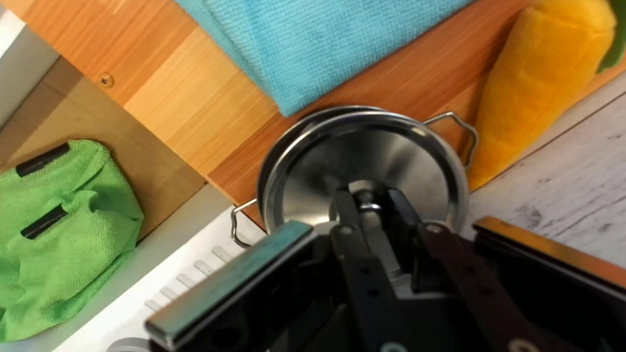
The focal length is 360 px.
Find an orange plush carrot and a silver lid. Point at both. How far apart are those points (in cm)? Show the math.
Orange plush carrot: at (542, 73), depth ≈ 17.2 cm
Silver lid: at (318, 161), depth ≈ 18.4 cm
Gap in the image plane ≈ 11.5 cm
Depth gap = 18.4 - 17.2 = 1.2 cm
Distance = sqrt(gap in the image plane^2 + depth gap^2) = sqrt(11.5^2 + 1.2^2) = 11.6 cm
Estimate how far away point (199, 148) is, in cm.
22.0
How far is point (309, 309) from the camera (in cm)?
11.6
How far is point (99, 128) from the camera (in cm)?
29.9
